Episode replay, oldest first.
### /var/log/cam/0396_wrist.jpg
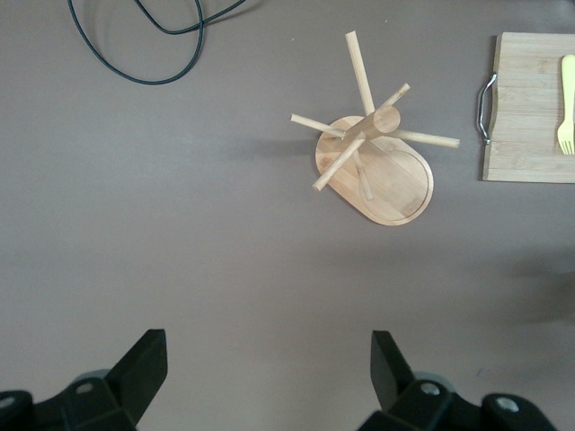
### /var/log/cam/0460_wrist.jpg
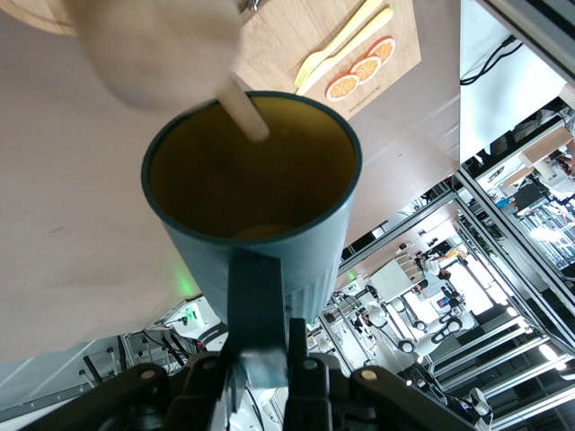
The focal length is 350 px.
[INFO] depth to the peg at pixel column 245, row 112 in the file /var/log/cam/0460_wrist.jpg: 143 millimeters
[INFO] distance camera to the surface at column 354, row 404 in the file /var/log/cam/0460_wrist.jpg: 106 millimeters
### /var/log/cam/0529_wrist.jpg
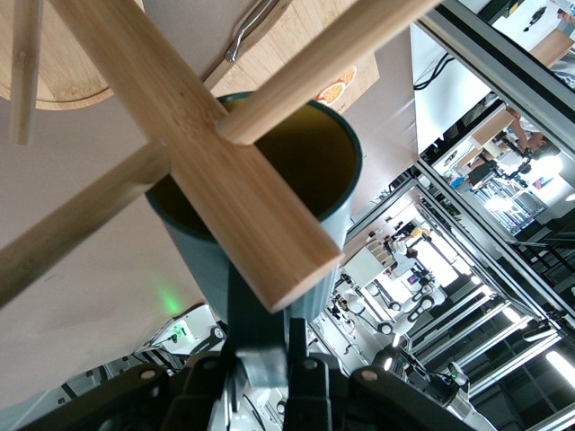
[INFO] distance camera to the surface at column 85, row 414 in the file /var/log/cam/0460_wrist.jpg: 93 millimeters
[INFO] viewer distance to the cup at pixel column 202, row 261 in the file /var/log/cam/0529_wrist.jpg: 117 millimeters
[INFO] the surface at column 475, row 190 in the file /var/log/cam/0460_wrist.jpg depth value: 1569 millimeters
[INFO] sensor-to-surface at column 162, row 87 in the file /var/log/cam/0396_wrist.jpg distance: 579 millimeters
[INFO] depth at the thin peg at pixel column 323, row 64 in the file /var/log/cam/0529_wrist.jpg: 77 millimeters
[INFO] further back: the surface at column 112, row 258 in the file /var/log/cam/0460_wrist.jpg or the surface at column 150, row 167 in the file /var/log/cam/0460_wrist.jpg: The surface at column 112, row 258 in the file /var/log/cam/0460_wrist.jpg
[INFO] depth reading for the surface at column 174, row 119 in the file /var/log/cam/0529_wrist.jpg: 95 millimeters
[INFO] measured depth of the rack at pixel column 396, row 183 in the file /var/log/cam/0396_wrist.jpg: 595 millimeters
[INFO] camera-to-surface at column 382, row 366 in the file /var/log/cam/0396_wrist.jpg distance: 130 millimeters
